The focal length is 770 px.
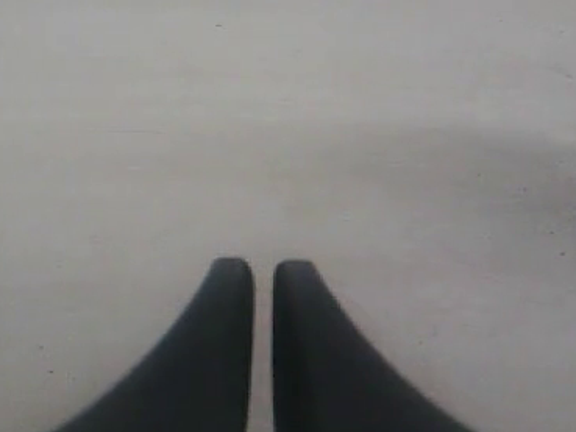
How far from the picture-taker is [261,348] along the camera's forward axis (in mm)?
107

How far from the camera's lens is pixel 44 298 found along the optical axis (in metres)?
0.359

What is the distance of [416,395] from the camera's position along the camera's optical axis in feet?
0.258

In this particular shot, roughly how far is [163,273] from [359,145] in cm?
14.2

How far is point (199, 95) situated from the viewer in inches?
19.14

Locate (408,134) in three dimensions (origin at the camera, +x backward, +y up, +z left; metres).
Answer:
(-0.453, 0.048, -0.071)

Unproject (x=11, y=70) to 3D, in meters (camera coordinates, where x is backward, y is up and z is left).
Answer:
(-0.511, 0.098, 0.187)

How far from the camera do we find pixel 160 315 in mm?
351

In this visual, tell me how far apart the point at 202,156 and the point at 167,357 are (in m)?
0.357

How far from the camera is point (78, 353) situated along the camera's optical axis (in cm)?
33.7

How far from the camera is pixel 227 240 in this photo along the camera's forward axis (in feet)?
1.270

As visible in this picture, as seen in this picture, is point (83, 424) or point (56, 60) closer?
point (83, 424)

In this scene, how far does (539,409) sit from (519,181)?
0.142 meters

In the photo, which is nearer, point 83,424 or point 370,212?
point 83,424

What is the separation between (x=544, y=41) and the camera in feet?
1.746

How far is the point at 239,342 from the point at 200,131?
1.223ft

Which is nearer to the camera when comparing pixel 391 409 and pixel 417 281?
pixel 391 409

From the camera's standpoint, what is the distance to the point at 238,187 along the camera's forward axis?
0.418 m

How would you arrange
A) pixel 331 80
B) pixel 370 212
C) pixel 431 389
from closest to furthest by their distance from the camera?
pixel 431 389 → pixel 370 212 → pixel 331 80

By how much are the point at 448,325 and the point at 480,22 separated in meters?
0.290

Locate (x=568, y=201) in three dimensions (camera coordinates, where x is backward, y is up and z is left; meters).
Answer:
(-0.407, 0.008, -0.146)

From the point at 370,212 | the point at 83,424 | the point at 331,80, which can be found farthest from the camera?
the point at 331,80

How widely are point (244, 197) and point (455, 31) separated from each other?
232 millimetres
